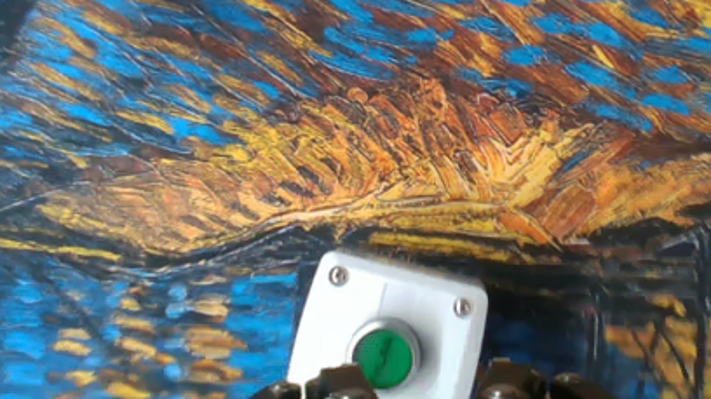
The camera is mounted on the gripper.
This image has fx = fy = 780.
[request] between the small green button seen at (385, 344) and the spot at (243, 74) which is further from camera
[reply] The spot at (243, 74)
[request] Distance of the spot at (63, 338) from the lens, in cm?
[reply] 41.7cm
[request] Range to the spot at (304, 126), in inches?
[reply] 15.8in
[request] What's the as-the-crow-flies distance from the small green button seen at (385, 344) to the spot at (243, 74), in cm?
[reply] 16.9cm
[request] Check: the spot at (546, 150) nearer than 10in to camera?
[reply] No
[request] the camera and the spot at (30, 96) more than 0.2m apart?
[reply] Yes
